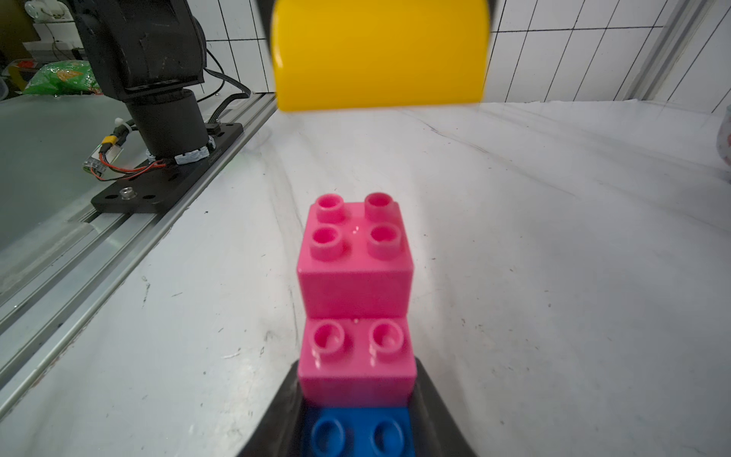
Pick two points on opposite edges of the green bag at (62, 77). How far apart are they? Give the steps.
Physical size ≈ 6.8 cm
Edges: (62, 61), (62, 94)
Size in the image = 94 - 61 = 33 px
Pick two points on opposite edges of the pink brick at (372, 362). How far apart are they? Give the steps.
Physical size ≈ 3.1 cm
Edges: (299, 362), (414, 362)
Size in the image = 414 - 299 = 115 px
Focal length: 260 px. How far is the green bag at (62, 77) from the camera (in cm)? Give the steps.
Depth = focal length × physical size / size in the image = 260 × 6.8 / 33 = 53.6 cm
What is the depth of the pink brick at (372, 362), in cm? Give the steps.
Depth = focal length × physical size / size in the image = 260 × 3.1 / 115 = 7.0 cm
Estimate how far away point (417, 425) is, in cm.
6.2
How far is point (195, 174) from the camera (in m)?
0.266
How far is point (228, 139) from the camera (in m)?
0.332
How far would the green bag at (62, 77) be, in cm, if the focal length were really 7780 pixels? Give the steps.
Depth = focal length × physical size / size in the image = 7780 × 6.8 / 33 = 1603.2 cm
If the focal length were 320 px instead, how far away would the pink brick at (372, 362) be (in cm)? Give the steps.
Depth = focal length × physical size / size in the image = 320 × 3.1 / 115 = 8.6 cm
